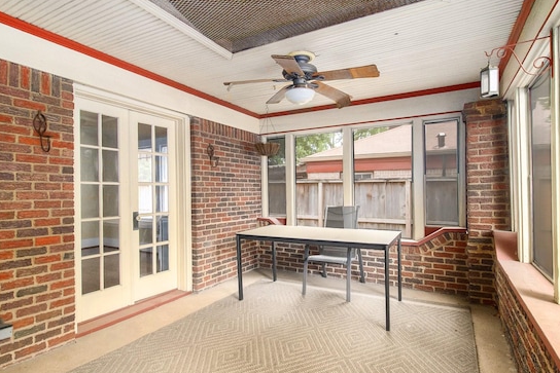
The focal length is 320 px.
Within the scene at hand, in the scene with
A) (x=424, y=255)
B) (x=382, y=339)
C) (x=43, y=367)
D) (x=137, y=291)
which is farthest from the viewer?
(x=424, y=255)

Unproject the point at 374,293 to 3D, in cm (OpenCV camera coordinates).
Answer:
(110, 126, 386)

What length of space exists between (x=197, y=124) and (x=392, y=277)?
316 centimetres

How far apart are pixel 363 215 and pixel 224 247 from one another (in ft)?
6.96

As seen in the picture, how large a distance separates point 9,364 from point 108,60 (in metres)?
2.58

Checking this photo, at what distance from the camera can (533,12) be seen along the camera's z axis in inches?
81.9

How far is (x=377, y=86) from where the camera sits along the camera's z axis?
13.0 ft

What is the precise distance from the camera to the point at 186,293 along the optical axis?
150 inches

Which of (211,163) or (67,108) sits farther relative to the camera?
(211,163)

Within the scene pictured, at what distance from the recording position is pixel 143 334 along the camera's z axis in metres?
2.75

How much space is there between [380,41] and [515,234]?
2.29 metres

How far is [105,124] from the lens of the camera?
10.3 ft

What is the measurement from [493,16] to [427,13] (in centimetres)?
49

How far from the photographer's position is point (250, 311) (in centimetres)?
329

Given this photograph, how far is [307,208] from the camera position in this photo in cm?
516

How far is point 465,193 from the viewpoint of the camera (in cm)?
391

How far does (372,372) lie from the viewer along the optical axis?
88.2 inches

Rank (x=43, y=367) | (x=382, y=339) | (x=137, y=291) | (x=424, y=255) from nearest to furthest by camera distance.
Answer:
(x=43, y=367), (x=382, y=339), (x=137, y=291), (x=424, y=255)

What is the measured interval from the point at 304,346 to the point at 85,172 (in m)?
2.50

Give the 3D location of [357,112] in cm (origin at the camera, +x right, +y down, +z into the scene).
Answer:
(107, -103, 455)

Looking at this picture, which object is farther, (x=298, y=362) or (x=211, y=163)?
(x=211, y=163)

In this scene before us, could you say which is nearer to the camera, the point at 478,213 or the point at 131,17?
the point at 131,17

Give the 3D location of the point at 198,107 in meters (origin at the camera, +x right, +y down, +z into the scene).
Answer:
(-1.03, -0.99, 3.99)
